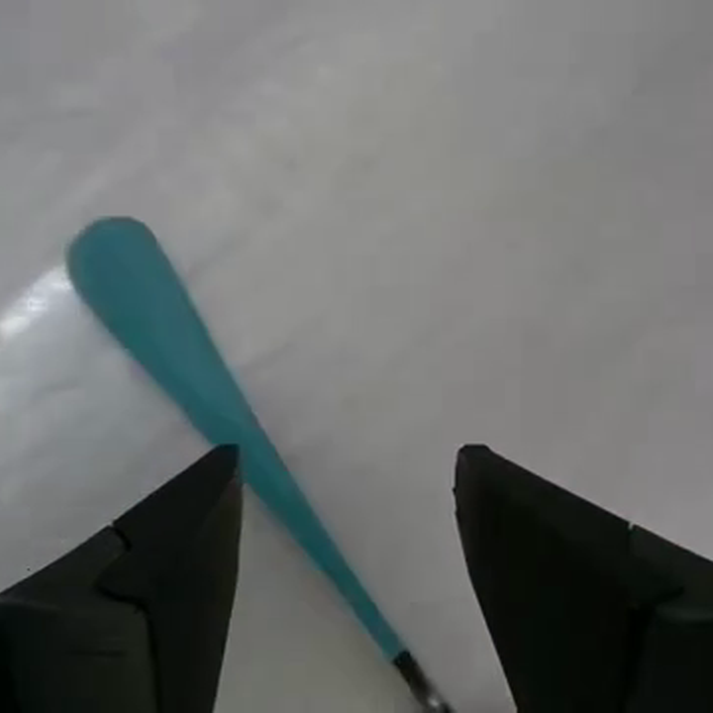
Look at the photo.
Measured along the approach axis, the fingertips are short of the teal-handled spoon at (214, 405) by 30 mm.
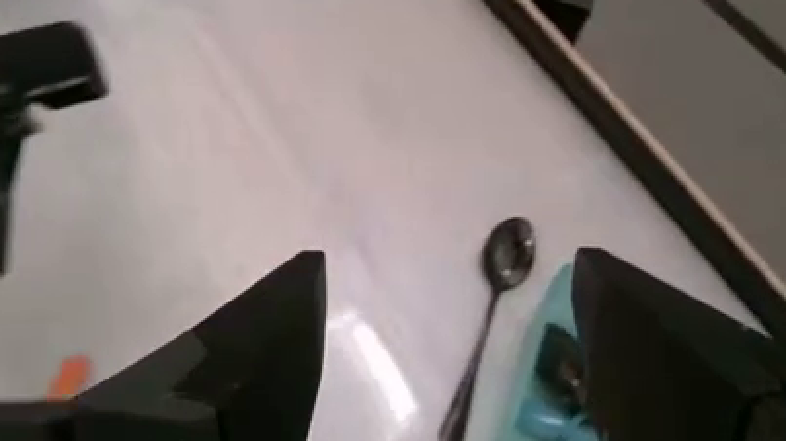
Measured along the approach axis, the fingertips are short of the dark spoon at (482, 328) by 285 mm.
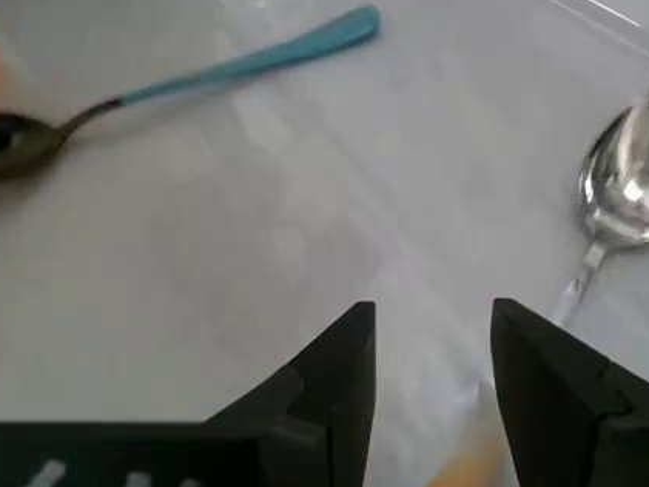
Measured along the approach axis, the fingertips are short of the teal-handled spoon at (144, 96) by 121 mm.
